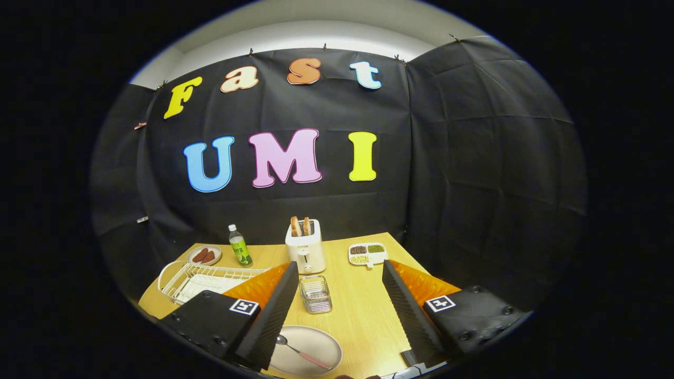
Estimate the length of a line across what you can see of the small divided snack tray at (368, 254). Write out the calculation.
Real size ≈ 15.5 cm
Opposite edges: (347, 255), (387, 255)
Apparent size = 387 - 347 = 40 px
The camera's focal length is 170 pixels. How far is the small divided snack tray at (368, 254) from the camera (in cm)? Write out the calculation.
Depth = focal length * real size / apparent size = 170 * 15.5 / 40 = 65.9 cm
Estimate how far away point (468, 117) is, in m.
0.552
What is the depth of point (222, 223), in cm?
77.0
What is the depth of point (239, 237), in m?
0.557
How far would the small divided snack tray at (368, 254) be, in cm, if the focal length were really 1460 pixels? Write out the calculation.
Depth = focal length * real size / apparent size = 1460 * 15.5 / 40 = 565.8 cm
